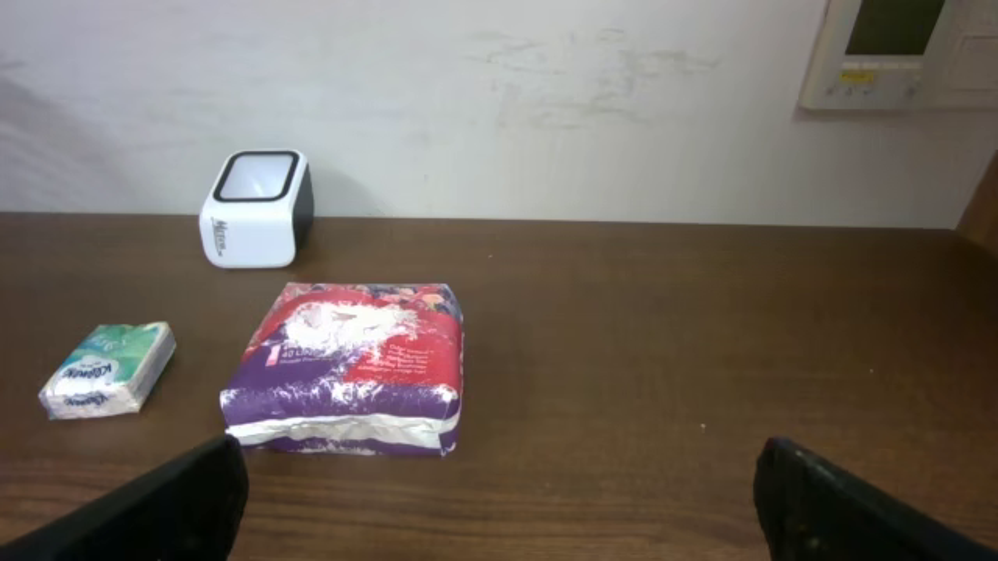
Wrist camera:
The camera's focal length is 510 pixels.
(1) Left or right of the gripper: the green packet? Answer in JSON.
Solution: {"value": "left"}
(2) how far do the fingers have to go forward to get to the green packet
[mm] Answer in JSON.
Solution: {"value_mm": 192}
